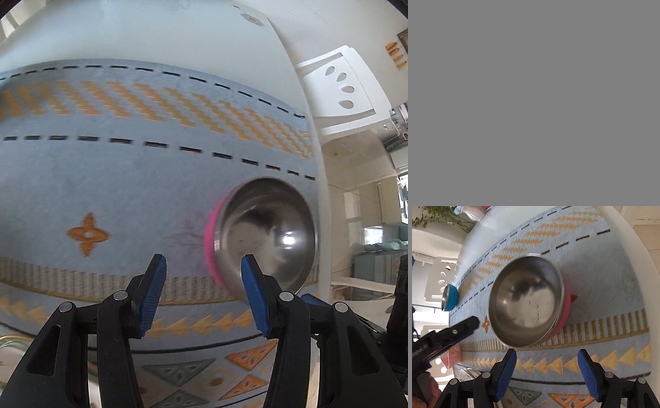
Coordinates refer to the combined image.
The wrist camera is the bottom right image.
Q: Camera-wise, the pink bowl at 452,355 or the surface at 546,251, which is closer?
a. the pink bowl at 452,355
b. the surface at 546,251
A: b
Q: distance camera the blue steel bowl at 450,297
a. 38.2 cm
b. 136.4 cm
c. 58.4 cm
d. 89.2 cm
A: a
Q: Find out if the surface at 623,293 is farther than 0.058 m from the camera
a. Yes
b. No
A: a
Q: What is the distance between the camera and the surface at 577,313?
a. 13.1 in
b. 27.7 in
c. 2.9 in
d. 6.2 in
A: d
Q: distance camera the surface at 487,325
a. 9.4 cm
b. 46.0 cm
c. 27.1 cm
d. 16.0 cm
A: c
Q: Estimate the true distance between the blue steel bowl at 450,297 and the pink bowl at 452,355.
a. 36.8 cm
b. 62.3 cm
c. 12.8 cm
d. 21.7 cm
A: d
